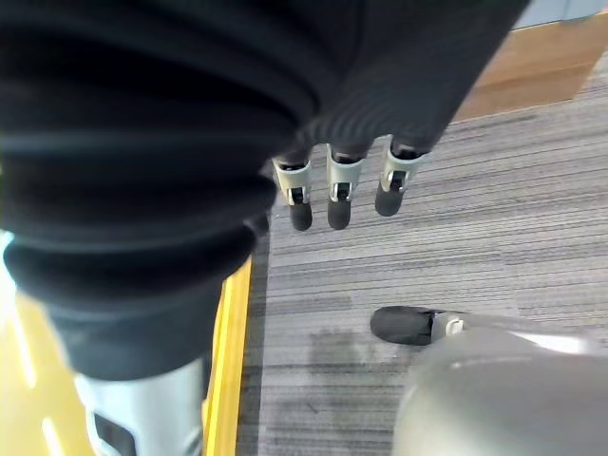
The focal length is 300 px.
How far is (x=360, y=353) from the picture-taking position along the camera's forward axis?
0.552 m

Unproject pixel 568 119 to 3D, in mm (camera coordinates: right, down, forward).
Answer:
(563, -250, 597)

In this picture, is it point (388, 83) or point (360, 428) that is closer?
point (388, 83)

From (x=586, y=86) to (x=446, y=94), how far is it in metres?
0.846

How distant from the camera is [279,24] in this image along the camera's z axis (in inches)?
2.14

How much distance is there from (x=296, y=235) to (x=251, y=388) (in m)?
0.329

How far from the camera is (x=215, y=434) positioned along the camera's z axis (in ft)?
1.345

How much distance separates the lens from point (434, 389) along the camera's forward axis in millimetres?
179

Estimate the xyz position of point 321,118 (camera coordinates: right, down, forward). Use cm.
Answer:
(1.0, -3.9, 9.3)

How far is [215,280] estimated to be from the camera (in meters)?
0.076

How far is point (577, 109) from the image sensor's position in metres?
0.601

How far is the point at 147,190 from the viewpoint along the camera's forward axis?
0.058 metres

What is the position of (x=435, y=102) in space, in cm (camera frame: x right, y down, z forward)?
(4.7, -4.5, 9.6)

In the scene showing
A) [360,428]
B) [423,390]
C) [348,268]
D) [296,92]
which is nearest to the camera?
[296,92]

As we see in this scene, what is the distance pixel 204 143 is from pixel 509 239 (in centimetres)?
64.7

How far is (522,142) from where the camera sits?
0.608m

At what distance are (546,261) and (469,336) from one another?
411 mm

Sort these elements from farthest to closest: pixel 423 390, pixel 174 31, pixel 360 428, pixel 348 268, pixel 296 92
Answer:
1. pixel 348 268
2. pixel 360 428
3. pixel 423 390
4. pixel 296 92
5. pixel 174 31

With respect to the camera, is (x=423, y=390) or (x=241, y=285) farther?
(x=241, y=285)

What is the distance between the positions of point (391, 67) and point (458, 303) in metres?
0.559

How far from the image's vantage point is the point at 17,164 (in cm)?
5.2

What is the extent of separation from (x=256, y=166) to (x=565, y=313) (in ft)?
2.099
